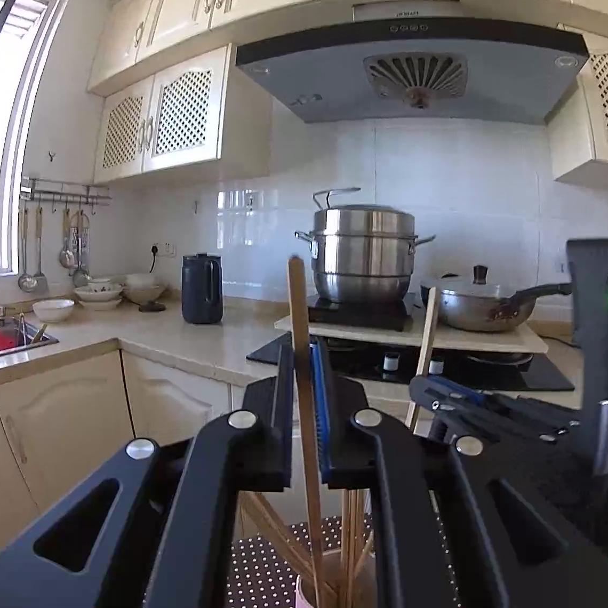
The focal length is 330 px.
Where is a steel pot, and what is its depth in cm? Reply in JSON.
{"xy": [362, 248], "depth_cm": 76.6}
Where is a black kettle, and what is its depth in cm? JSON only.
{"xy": [202, 269], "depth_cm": 103.9}
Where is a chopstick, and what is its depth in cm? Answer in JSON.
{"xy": [296, 291], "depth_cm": 13.9}
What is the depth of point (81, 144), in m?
1.164
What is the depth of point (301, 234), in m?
0.906
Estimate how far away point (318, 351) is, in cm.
12.0
